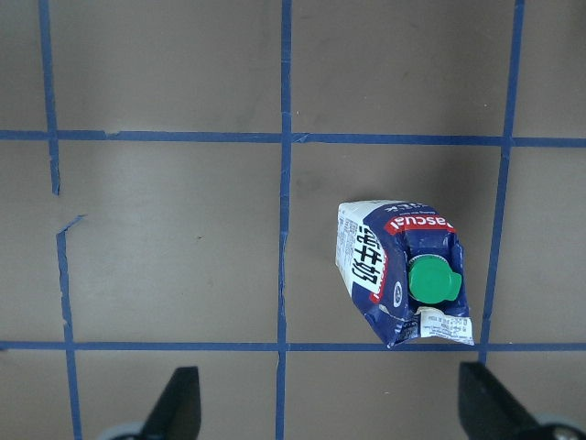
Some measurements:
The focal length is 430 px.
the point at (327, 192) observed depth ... 462 mm
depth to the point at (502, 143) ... 457 mm
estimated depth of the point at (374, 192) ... 464 mm
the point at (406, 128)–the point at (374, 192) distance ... 75 mm
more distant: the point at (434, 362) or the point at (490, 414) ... The point at (434, 362)
